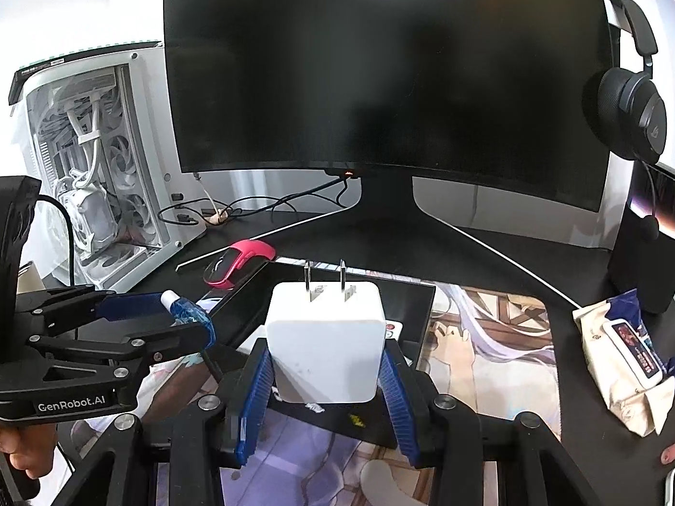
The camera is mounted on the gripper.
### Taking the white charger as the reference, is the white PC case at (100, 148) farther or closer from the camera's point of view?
farther

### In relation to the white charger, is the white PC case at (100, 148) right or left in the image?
left

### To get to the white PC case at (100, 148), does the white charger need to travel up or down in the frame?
up

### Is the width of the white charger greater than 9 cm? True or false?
false

